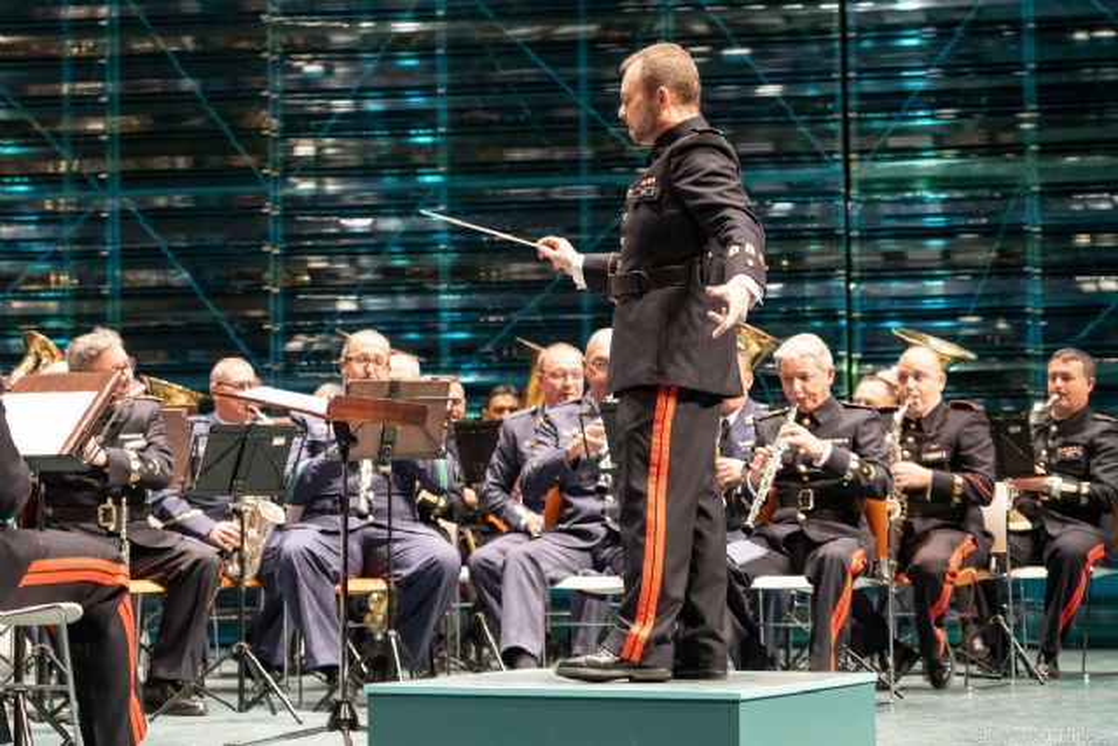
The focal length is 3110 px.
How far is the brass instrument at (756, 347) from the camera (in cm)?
1381.6
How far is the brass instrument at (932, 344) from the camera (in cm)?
1427.6
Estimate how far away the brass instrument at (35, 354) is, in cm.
1559.0
